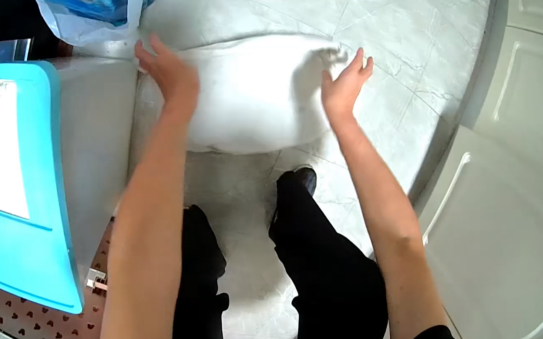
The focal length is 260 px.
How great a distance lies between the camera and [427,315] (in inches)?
8.31

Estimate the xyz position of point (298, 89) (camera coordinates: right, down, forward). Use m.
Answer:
(0.064, -0.185, 0.578)

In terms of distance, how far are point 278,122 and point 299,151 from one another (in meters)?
0.11

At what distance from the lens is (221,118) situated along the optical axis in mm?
575

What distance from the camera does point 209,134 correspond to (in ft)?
1.93

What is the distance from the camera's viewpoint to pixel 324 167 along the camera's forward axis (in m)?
0.71

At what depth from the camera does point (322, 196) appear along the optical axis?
75.4 cm

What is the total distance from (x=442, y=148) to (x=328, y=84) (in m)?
0.63

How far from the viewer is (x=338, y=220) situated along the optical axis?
803mm

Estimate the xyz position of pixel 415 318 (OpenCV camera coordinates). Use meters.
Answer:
(0.166, 0.156, 0.216)

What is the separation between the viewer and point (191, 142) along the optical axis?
0.59 meters

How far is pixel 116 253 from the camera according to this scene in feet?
0.69

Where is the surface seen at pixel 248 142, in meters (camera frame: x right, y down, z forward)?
(-0.054, -0.065, 0.619)

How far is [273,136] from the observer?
62.2 cm
